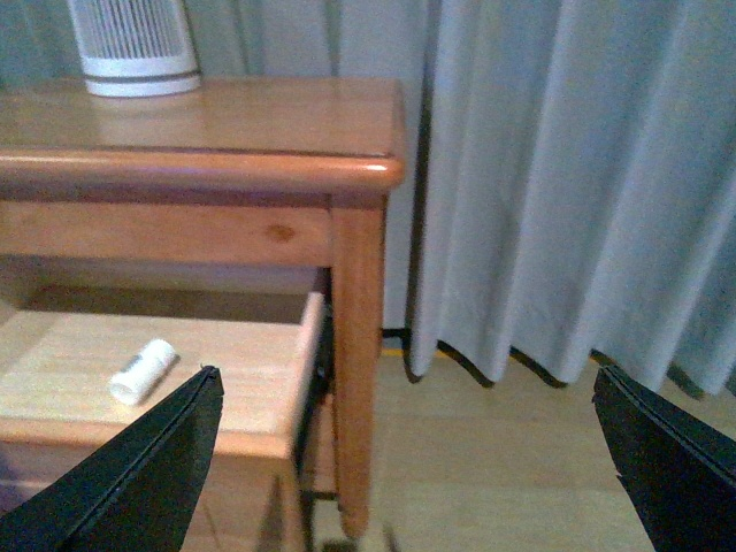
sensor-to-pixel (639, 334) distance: 0.777 m
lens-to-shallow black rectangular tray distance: can't see any shallow black rectangular tray
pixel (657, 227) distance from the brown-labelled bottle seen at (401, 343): not in this picture
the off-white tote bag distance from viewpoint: off-white tote bag not found
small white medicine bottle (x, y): (144, 370)
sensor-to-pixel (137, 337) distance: 0.451 m
